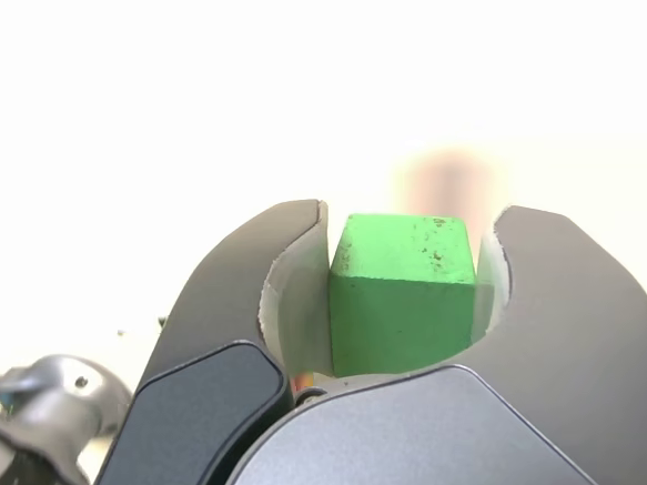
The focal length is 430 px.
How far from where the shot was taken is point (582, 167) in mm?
265

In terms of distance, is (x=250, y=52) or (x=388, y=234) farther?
(x=250, y=52)

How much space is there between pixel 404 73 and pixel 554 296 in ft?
0.695

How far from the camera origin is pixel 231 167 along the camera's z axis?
0.293 meters

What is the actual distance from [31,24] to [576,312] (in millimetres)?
327

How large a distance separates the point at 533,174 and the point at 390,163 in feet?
0.296

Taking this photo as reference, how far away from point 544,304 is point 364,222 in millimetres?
68

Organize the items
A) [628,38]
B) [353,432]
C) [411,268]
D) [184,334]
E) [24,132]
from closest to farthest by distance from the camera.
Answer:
[353,432]
[184,334]
[411,268]
[628,38]
[24,132]

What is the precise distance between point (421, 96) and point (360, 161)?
0.178ft

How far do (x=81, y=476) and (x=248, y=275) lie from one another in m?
0.399

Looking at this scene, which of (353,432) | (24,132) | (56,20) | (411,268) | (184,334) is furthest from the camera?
(24,132)

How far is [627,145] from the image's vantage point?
0.256 metres

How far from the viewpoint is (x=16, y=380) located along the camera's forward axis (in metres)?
0.393

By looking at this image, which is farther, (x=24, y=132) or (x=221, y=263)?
(x=24, y=132)

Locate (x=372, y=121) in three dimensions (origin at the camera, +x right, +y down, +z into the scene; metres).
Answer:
(0.030, -0.075, 0.268)

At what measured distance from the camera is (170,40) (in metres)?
0.260

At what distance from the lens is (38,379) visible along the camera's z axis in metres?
0.385

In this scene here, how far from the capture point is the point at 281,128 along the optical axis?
277 millimetres

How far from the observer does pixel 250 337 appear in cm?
7.3

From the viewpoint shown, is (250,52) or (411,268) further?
(250,52)

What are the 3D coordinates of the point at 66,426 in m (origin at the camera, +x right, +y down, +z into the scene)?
(-0.217, 0.155, 0.363)

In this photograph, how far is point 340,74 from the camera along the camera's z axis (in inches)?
10.15

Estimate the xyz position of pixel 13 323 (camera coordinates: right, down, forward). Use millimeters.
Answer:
(-277, 72, 386)
